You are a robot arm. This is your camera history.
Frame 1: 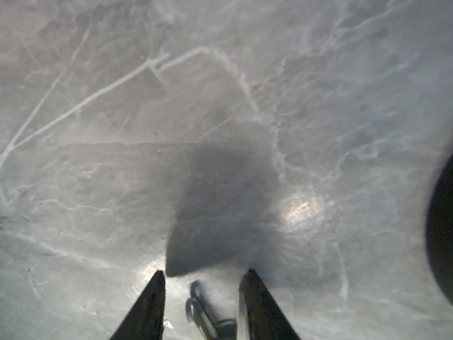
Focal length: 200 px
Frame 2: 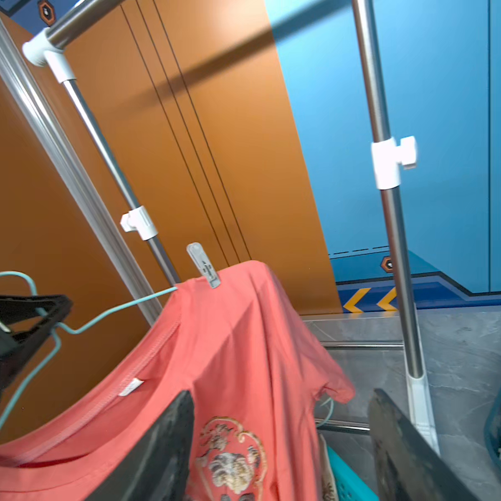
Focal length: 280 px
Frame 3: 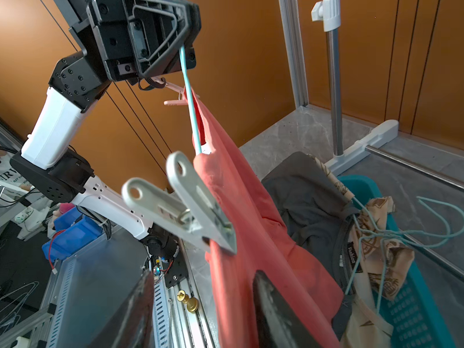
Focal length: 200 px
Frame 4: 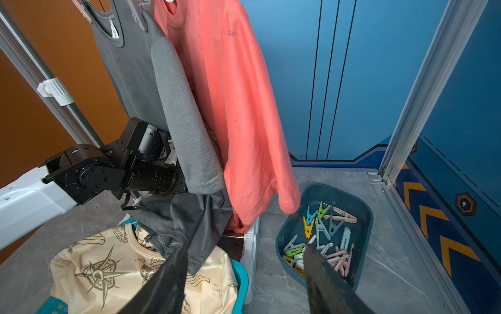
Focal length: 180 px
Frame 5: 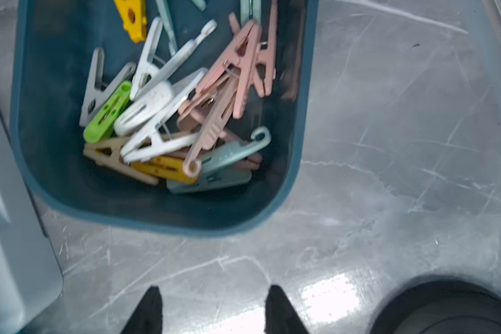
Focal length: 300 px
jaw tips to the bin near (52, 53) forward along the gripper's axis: 0.131 m
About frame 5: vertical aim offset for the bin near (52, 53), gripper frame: up 0.042 m
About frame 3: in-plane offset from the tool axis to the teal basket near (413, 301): right 0.305 m / down 0.200 m
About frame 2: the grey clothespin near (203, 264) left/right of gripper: left
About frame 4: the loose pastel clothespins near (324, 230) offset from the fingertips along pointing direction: 0.267 m
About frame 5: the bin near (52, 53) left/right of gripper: left
